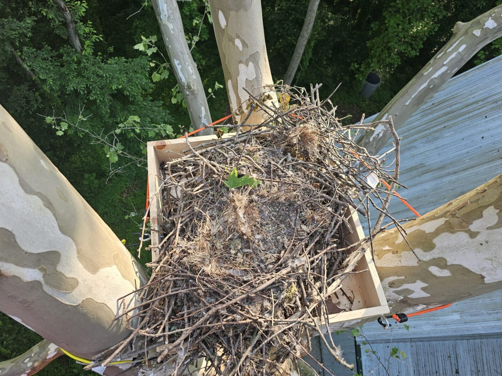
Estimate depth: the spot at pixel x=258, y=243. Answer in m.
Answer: about 1.053 m
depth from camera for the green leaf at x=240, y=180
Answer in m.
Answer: about 1.065 m
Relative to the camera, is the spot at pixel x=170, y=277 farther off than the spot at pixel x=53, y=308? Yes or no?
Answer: yes
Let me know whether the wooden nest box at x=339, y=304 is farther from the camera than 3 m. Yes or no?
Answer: no
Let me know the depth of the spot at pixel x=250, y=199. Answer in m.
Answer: about 1.090 m
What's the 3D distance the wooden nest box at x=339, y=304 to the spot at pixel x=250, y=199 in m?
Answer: about 0.397 m
